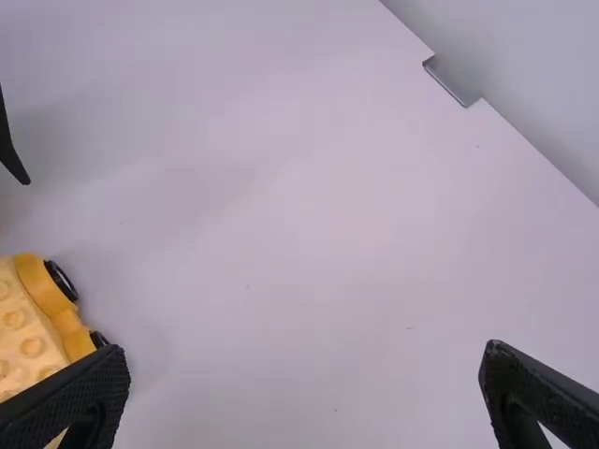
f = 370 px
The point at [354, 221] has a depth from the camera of 276 millimeters.
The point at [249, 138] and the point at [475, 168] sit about 202 millimeters from each other.
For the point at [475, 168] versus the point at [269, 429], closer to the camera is the point at [269, 429].
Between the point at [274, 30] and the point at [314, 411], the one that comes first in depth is the point at [314, 411].
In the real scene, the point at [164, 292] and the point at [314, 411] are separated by 115 millimeters, point to point.
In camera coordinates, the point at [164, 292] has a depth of 225 millimeters.
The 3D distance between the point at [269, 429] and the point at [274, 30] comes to 324 millimeters.
